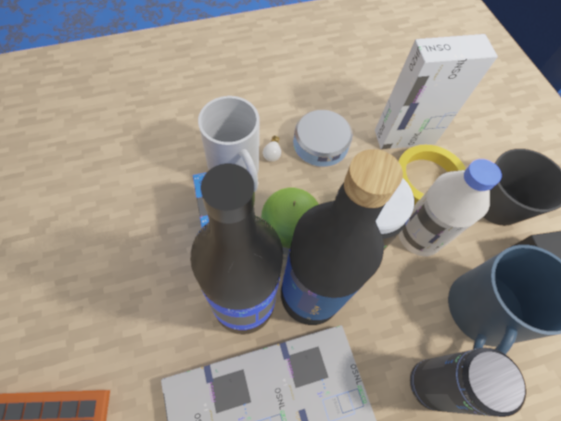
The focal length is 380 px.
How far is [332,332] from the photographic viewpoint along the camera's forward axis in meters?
0.46

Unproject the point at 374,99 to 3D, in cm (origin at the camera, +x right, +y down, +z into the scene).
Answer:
(15.4, -18.3, 63.5)

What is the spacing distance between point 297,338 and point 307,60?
46.3 centimetres

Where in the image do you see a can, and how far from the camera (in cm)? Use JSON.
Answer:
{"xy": [470, 383], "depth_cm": 33.4}

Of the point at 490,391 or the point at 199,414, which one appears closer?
the point at 490,391

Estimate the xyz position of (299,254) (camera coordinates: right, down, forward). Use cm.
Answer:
(1.5, 3.5, 31.2)

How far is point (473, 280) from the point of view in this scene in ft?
1.47

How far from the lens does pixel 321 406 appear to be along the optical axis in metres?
0.42

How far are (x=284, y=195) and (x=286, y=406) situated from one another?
0.767 feet

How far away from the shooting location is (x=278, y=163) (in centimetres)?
57.2

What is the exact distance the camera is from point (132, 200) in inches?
20.97

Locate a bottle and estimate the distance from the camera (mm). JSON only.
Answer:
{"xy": [339, 241], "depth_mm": 276}

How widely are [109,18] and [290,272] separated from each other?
5.547 feet

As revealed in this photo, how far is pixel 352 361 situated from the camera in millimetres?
444

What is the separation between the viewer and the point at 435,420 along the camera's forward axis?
0.44 m

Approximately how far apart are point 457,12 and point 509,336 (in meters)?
0.62

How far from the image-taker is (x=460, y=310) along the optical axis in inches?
18.50

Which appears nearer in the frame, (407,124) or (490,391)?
(490,391)

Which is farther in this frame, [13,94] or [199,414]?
[13,94]
